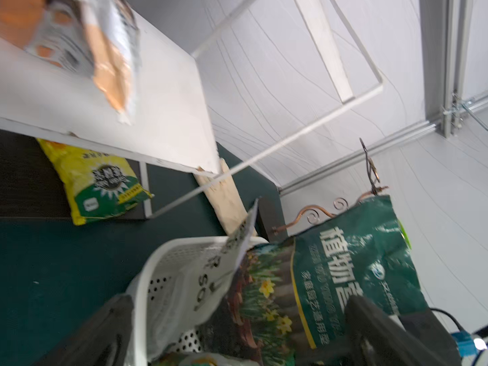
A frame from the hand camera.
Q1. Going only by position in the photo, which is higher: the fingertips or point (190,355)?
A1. the fingertips

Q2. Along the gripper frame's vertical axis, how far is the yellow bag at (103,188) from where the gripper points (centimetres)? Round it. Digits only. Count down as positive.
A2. 5

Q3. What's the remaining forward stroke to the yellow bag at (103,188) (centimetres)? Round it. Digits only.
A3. 20

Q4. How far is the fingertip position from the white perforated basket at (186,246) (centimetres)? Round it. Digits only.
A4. 24

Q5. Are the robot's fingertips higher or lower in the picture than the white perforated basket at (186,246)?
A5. lower

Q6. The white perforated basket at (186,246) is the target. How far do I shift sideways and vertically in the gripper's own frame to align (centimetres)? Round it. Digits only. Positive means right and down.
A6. [-8, 13]

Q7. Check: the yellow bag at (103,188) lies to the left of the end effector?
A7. yes

